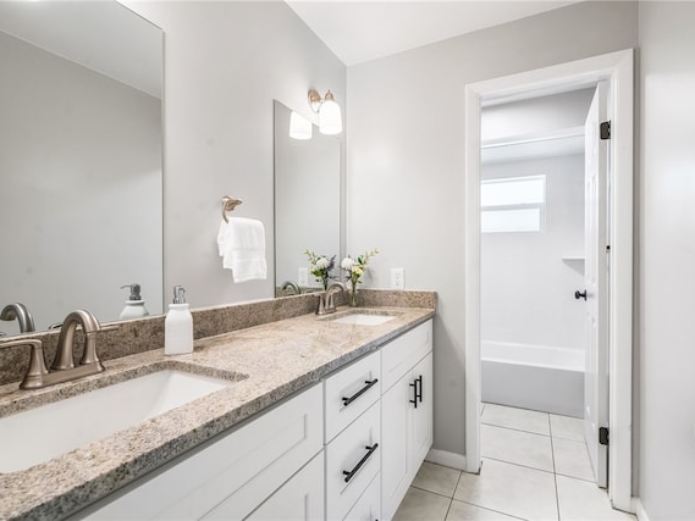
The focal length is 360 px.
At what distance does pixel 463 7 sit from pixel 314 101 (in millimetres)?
885

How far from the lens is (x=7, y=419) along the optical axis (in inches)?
28.1

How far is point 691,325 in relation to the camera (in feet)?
3.48

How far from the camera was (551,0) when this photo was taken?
5.64 ft

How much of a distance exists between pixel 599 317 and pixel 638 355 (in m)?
0.23

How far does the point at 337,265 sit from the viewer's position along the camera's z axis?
7.34 feet

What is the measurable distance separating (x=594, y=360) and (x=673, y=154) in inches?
44.9

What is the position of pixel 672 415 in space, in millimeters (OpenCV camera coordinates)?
(1116, 532, 1202)

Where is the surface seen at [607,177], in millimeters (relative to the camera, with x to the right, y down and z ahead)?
(1275, -407, 1723)

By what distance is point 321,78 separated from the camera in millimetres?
2084

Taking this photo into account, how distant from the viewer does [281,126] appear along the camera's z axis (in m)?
1.77

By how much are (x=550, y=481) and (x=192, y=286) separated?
199 cm

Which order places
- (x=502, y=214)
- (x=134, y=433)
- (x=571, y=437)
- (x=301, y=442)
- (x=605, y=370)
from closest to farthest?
(x=134, y=433)
(x=301, y=442)
(x=605, y=370)
(x=571, y=437)
(x=502, y=214)

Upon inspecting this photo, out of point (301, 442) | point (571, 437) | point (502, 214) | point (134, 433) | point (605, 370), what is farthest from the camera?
point (502, 214)

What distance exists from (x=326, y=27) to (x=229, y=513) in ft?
7.11

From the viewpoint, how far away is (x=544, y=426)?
241 centimetres

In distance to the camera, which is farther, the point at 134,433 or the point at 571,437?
the point at 571,437

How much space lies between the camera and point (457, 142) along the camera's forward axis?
6.52ft

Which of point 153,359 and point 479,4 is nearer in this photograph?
point 153,359

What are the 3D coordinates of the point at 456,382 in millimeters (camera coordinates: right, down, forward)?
(610, 683, 1993)

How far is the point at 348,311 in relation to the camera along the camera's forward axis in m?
2.04

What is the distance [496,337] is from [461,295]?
74.6 inches
